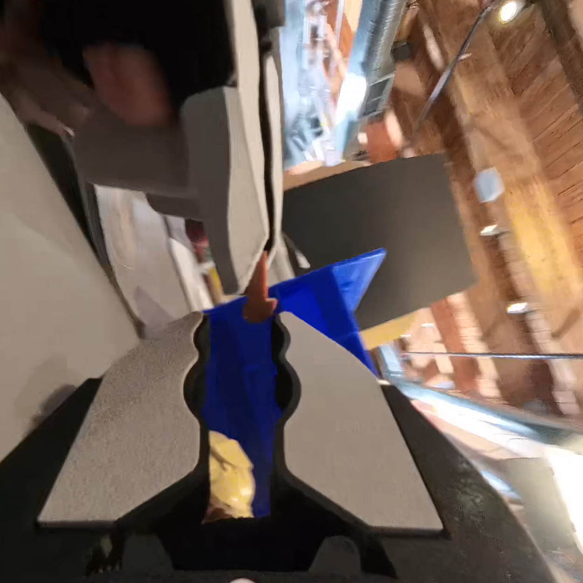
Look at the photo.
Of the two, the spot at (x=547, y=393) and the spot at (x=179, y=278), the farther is the spot at (x=547, y=393).
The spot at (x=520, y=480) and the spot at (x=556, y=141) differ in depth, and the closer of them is the spot at (x=520, y=480).
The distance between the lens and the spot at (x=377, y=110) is 496.5 centimeters.
